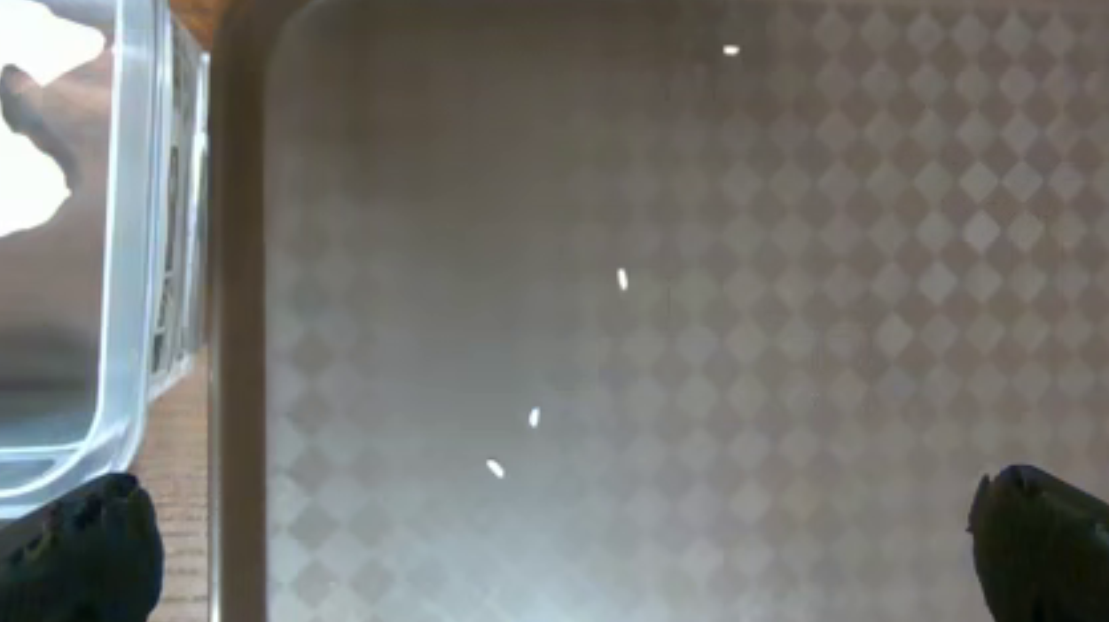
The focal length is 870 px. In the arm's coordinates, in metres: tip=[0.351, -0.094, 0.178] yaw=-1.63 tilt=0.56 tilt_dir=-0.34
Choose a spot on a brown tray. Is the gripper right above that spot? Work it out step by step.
Brown tray: at (964, 179)
Spot straight below the gripper: (456, 360)
Gap right in the picture ≈ 0.179 m
Gap up in the picture ≈ 0.064 m
Picture right, in the arm's axes = (cos(yaw), sin(yaw)) = (cos(-1.63), sin(-1.63)) = (-0.059, -0.998)
Picture up, in the arm's axes = (-sin(yaw), cos(yaw)) = (0.998, -0.059)
Move = gap right × picture right + gap up × picture up = 0.179 × (-0.059, -0.998) + 0.064 × (0.998, -0.059) = (0.053, -0.182) m
Goal = tip + move = (0.351, -0.094) + (0.053, -0.182) = (0.404, -0.276) m
Distance to move = √(0.053² + (-0.182)²) = 0.190 m
Lined up (within 0.02 m)? 0.190 ≥ 0.02, so no
